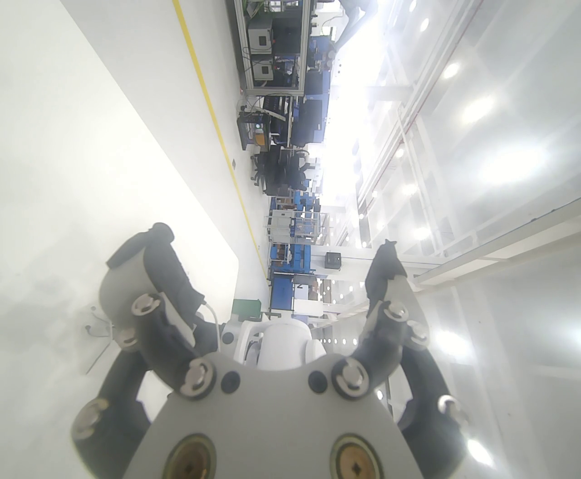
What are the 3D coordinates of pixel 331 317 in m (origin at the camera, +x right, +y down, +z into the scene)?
(1.826, 2.777, 7.087)

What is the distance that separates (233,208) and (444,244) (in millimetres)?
4200

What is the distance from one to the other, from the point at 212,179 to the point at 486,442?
510.7cm

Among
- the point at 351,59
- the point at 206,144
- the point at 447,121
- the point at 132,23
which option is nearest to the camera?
the point at 132,23

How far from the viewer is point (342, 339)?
6.81 m

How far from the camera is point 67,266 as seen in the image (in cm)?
25.5

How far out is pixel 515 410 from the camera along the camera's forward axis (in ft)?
8.49

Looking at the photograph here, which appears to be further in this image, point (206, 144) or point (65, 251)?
point (206, 144)

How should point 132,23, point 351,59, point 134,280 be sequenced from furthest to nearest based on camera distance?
point 351,59 > point 132,23 > point 134,280

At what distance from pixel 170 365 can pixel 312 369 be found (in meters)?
0.05

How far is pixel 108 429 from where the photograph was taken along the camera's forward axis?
0.06 metres

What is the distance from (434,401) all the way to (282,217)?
5.59 m

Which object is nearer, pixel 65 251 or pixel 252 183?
pixel 65 251

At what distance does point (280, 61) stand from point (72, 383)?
11.238 ft

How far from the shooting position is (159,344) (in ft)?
0.24

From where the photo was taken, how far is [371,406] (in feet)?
0.20

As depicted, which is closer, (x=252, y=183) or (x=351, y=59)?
(x=252, y=183)

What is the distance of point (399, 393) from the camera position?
463.3 centimetres

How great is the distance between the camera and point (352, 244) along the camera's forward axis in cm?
650.8

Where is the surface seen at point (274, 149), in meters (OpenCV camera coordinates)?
(-0.086, -1.644, 3.773)

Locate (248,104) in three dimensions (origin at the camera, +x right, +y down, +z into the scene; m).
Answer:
(-0.453, -1.991, 3.013)

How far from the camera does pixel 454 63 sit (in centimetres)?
394.7

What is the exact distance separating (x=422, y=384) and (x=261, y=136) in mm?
3403
